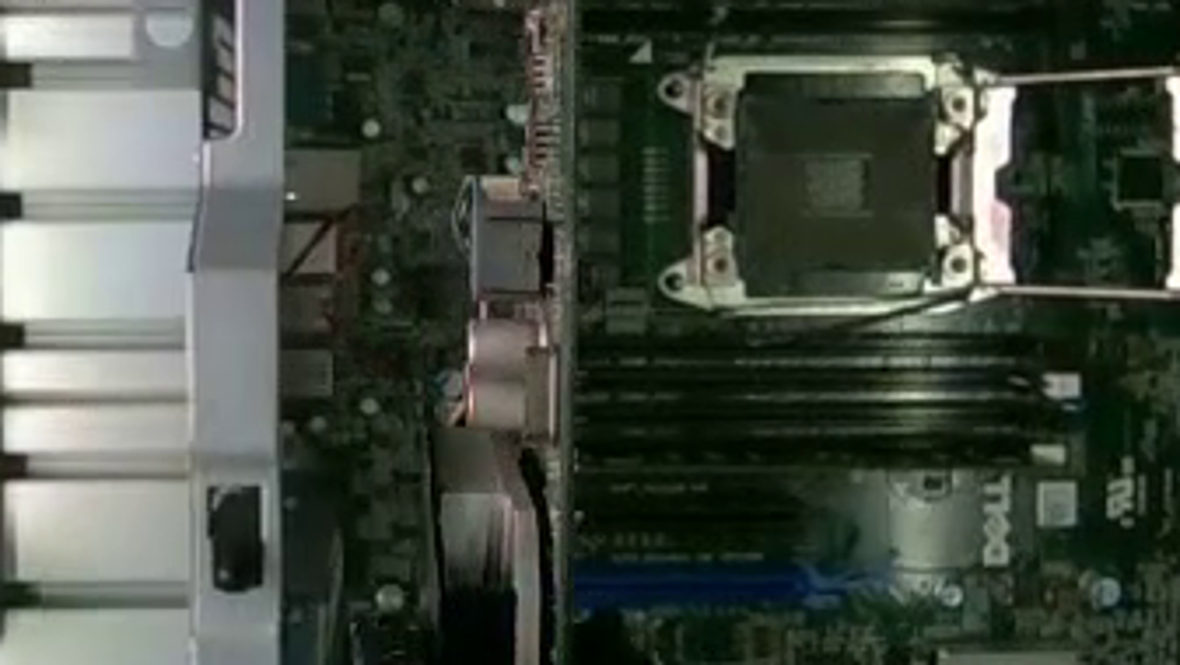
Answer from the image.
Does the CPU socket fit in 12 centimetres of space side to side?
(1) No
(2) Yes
(2)
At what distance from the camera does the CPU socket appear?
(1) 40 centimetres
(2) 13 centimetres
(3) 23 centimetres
(1)
